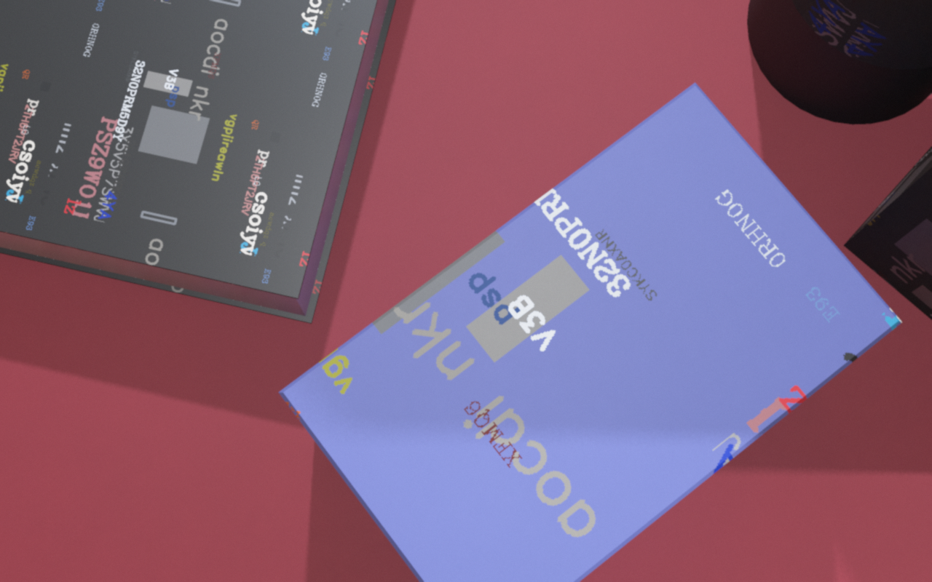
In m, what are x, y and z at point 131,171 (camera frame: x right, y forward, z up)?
(-0.085, 0.327, 0.031)

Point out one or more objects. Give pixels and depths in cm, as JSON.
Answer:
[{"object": "box", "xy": [590, 358], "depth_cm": 27.4}]

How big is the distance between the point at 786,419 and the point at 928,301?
0.049 m

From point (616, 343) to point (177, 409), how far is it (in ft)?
0.433

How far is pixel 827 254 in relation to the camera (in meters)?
0.279

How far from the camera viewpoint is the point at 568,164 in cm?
36.1

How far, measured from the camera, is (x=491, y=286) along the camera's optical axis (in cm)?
27.7

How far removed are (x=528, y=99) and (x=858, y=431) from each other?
12.9 cm

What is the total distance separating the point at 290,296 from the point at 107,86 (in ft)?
0.244

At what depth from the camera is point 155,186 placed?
1.069 ft

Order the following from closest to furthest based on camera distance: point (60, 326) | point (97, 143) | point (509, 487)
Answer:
point (509, 487) → point (97, 143) → point (60, 326)

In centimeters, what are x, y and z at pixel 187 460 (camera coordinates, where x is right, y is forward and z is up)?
(-7.4, 34.2, -4.5)

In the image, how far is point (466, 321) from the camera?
0.275 m

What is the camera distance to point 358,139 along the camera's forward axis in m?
0.362

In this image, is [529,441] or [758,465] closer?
[529,441]

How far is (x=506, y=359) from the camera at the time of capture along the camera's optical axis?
27.4 cm

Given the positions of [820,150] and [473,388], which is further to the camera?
[820,150]

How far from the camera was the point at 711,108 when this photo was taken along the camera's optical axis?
287 mm
